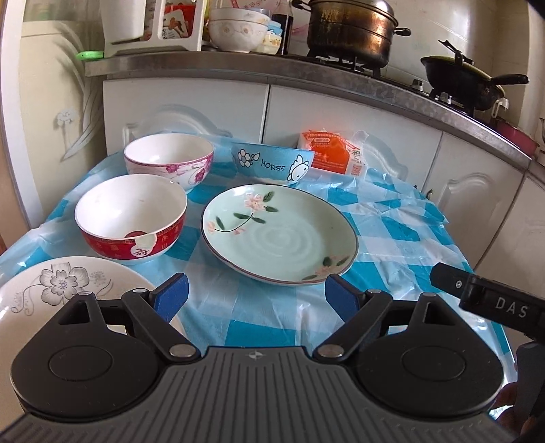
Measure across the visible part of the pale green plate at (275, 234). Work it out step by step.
Real size: about 16.3 cm
Edge pixels: (202, 219), (357, 250)
Apparent size = sqrt((357 - 202)^2 + (250 - 219)^2) = 158 px
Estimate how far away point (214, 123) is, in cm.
49.9
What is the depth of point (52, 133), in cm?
42.6
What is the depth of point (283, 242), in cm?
27.8
